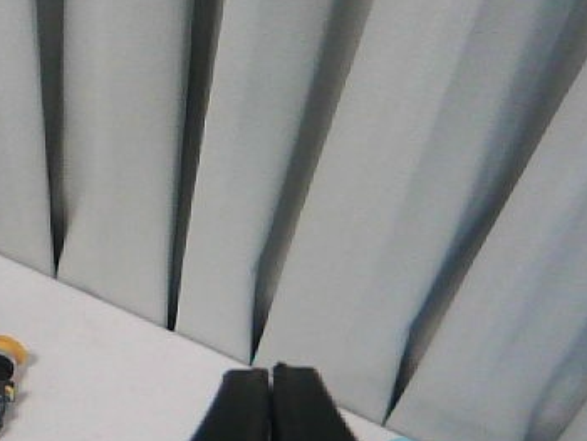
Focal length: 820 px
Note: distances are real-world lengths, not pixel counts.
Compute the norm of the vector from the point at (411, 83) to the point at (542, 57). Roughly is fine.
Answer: roughly 8 centimeters
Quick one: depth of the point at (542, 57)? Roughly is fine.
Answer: roughly 51 centimeters
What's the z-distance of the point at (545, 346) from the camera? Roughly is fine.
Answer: roughly 60 centimeters
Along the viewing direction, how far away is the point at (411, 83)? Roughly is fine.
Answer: roughly 50 centimeters
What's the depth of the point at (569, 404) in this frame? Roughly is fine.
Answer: roughly 65 centimeters
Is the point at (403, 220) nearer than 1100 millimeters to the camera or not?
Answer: yep
